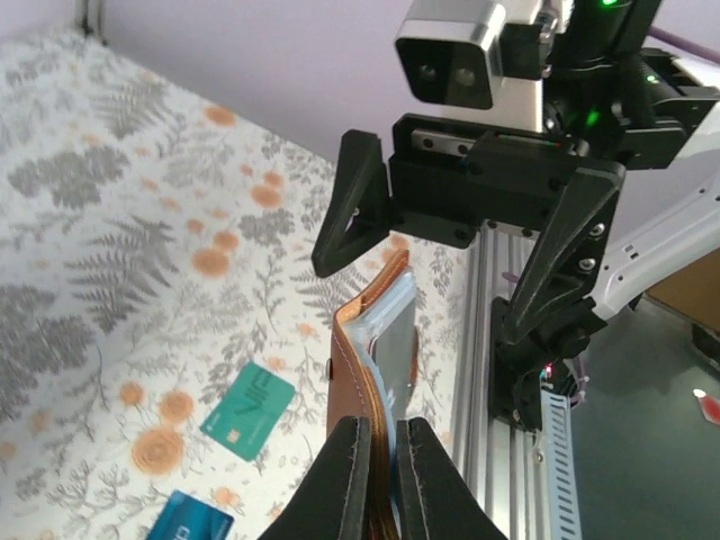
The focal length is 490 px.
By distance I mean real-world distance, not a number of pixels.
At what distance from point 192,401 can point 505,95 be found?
0.369 metres

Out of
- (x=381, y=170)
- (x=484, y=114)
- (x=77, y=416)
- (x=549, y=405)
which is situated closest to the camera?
(x=484, y=114)

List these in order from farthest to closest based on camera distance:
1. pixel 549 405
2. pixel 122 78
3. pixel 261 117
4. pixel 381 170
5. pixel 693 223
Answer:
pixel 261 117 > pixel 122 78 > pixel 549 405 > pixel 693 223 > pixel 381 170

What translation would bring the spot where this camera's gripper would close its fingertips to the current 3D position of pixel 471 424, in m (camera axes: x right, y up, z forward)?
(0.122, -0.141, 0.453)

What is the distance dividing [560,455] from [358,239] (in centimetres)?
45.3

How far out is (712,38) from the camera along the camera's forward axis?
610 mm

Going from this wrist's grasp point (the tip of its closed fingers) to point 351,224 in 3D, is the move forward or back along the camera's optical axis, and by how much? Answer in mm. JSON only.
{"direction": "forward", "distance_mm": 175}

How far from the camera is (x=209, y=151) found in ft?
2.214

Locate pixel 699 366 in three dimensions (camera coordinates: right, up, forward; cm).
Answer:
(58.0, -16.4, 80.8)

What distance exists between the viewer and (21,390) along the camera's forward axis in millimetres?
395

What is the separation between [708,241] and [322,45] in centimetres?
57.3

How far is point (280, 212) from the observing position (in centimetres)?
65.2

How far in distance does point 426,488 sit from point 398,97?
0.760 m

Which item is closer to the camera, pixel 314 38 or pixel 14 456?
pixel 14 456

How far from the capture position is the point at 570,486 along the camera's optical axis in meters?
0.542

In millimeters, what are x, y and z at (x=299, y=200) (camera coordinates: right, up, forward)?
(-83, 97, 683)

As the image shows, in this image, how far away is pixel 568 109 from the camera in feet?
0.893

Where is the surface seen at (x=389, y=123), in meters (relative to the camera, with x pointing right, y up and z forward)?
(0.049, 0.239, 0.790)

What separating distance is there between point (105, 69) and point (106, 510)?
59.7 cm

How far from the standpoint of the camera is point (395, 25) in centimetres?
69.4

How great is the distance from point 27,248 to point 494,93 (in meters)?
0.468

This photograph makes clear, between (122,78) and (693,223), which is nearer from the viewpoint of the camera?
(693,223)

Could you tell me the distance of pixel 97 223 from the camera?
526mm

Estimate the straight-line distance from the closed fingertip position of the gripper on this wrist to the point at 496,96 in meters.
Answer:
0.169

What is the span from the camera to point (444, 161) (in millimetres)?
259

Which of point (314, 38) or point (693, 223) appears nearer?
point (693, 223)

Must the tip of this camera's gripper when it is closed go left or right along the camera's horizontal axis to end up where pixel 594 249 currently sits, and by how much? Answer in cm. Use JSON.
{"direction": "right", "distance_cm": 10.4}
